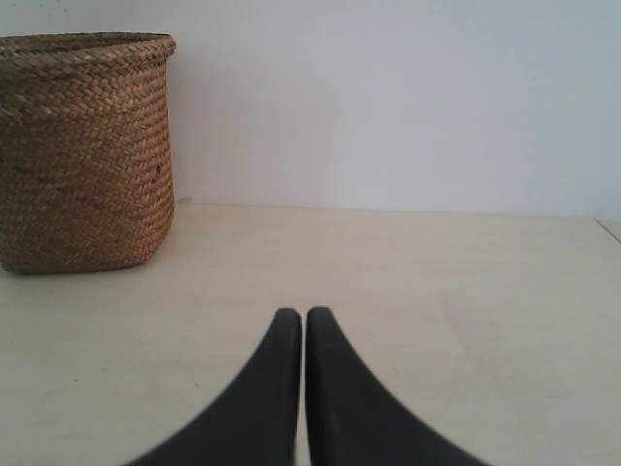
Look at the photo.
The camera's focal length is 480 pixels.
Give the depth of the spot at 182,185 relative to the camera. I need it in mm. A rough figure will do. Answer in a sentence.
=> The image puts the spot at 182,185 at a depth of 705 mm.
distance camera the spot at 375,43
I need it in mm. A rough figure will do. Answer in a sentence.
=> Seen from the camera, the spot at 375,43 lies at a depth of 594 mm.
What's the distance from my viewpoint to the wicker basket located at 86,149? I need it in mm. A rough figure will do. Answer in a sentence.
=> Seen from the camera, the wicker basket located at 86,149 lies at a depth of 471 mm.
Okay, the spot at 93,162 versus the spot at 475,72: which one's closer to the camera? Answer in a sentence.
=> In this photo, of the spot at 93,162 and the spot at 475,72, the one closer to the camera is the spot at 93,162.
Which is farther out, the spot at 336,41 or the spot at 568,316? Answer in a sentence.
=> Of the spot at 336,41 and the spot at 568,316, the more distant from the viewpoint is the spot at 336,41.
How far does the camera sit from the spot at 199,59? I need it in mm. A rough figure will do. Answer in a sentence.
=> From where the picture was taken, the spot at 199,59 is about 618 mm away.
